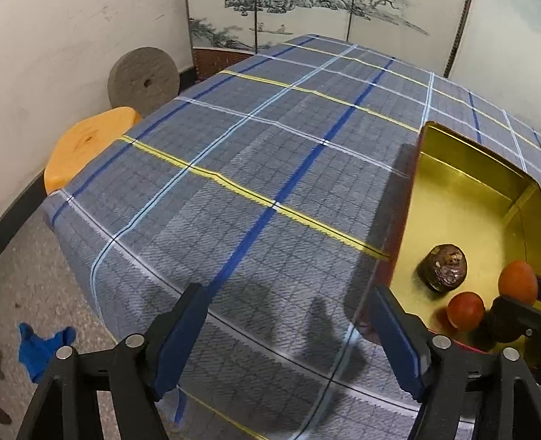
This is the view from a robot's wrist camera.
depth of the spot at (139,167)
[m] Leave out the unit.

0.266

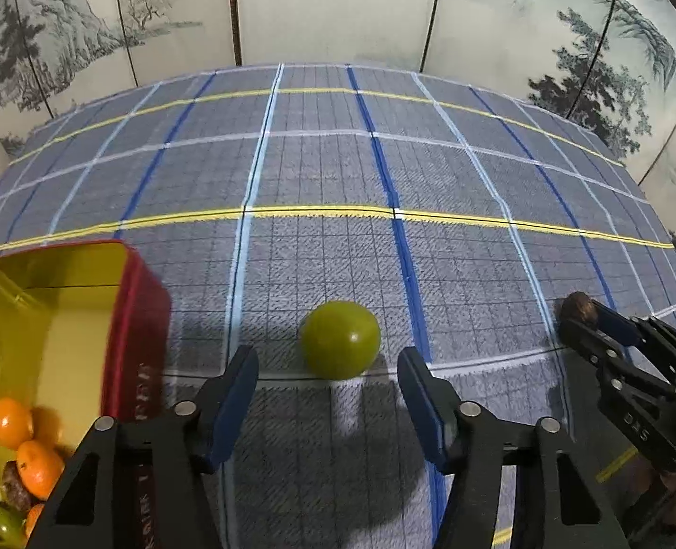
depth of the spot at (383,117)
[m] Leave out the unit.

0.279

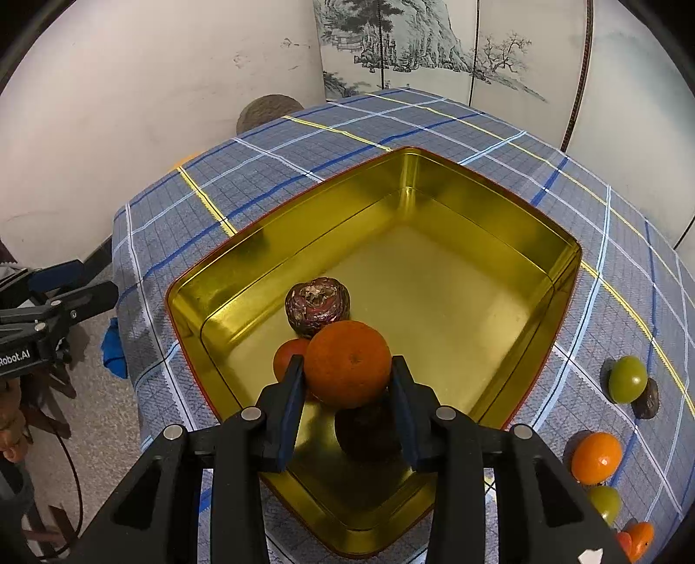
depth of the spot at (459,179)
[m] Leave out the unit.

0.196

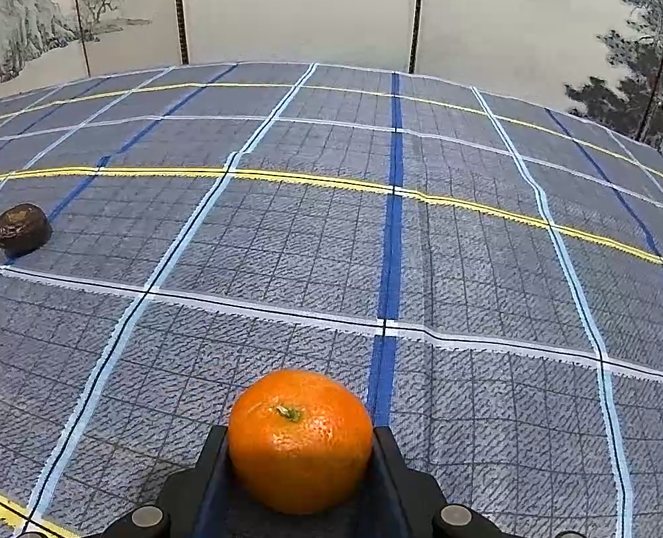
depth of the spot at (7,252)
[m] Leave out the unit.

0.189

